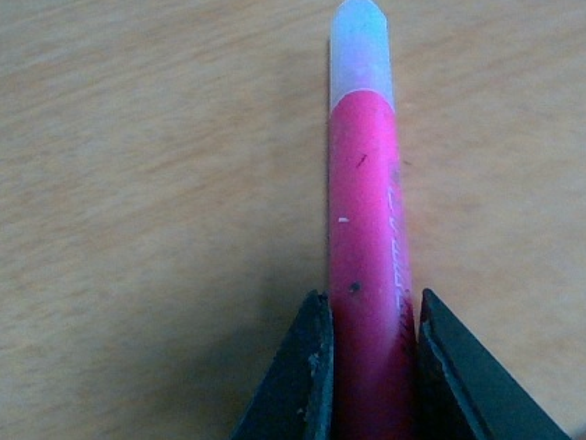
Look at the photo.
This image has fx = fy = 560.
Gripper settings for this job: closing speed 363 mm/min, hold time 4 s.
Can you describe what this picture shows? A close-up shows a bright pink, pen-like object with a pale bluish-white end between dark gripper fingers, with a light brown wood-grain surface behind it.
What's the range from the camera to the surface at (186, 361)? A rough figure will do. 11 cm or so.
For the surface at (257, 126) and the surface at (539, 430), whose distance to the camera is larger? The surface at (257, 126) is the farther one.
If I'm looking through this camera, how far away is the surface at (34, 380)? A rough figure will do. About 11 cm.
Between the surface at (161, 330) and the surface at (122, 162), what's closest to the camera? That would be the surface at (161, 330).
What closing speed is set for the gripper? The closing speed is set to 363 mm/min.
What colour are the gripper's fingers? Dark, nearly black
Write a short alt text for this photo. A slim pink object with a pale tip sits between two dark gripper fingers above a wood-grain surface.
